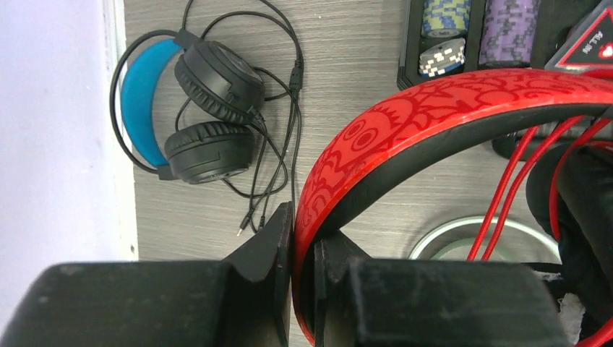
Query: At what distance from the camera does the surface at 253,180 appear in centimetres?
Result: 39.5 centimetres from the camera.
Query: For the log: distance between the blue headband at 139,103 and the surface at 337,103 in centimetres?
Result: About 26.7 centimetres.
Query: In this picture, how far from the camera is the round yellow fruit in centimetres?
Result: I can't answer that: there isn't a round yellow fruit in the photo.
